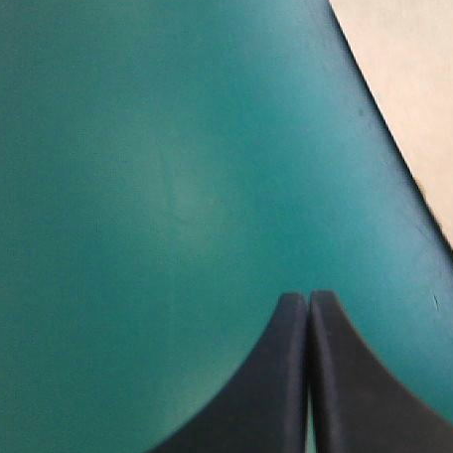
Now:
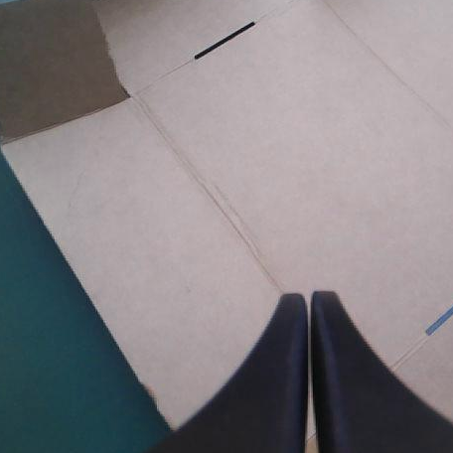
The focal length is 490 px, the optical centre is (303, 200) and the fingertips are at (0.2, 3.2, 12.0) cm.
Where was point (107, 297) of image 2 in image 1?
[389, 99]
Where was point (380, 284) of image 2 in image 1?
out of view
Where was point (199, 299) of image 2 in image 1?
out of view
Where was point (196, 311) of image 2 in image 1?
out of view
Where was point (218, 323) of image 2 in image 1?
out of view
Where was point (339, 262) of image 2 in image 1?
out of view
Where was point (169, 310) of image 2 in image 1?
[442, 123]
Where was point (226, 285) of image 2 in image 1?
out of view
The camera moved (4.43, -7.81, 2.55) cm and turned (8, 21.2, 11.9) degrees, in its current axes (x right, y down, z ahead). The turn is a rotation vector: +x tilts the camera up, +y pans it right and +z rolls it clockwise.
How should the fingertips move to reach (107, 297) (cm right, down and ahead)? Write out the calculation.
Same point in image 1: (389, 99)
Lens distortion: small
With the camera's turn undone = (389, 99) rotated by (-8, -21.2, -11.9) degrees = (191, 172)
Parallax in y = 172 - 297 = -125 px
Pixels from centre = 172 - 200 = -28 px
Depth = (focal length * move down - pixels from centre * move ahead) / parallax = (490 * (-7.81) - (-28) * 2.55) / (-125) = (-3826.9 - (-71.4)) / (-125) = -3755.5 / (-125) = 30.0 cm
Right of the camera ~ -11.9 cm
Down from the camera ~ 5.9 cm
From the fingertips = (right, down, depth) - fingertips = (-11.9, 5.9, 30.0) - (0.2, 3.2, 12.0) = (-12.1, 2.7, 18.0) cm
If I closed now, would that point be between the fingertips? no
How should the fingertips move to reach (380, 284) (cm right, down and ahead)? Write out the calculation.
Same point in image 1: out of view, so can't triangulate
Estimated depth ~ 32.1 cm
Right of the camera = (x - centre x) * depth / focal length = (380 - 303) * 32.1 / 490 = 5.0 cm
Down from the camera = (y - centre y) * depth / focal length = (284 - 200) * 32.1 / 490 = 5.5 cm
From the fingertips = (right, down, depth) - fingertips = (5.0, 5.5, 32.1) - (0.2, 3.2, 12.0) = (4.8, 2.3, 20.1) cm
If I closed now, would that point be between the fingertips? no
